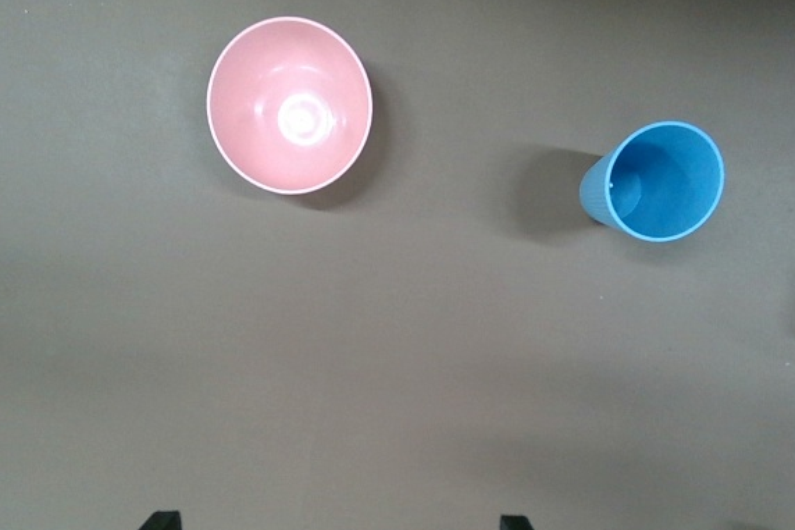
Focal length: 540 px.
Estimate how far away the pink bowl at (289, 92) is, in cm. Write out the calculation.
Real size: about 13.7 cm
Edge pixels: (229, 45), (350, 166)
Size in the image = sqrt((350 - 229)^2 + (166 - 45)^2) = 171 px
Depth = focal length * real size / size in the image = 540 * 13.7 / 171 = 43.3 cm
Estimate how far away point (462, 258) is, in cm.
50.1
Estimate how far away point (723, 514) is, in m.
0.530
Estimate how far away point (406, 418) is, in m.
0.532
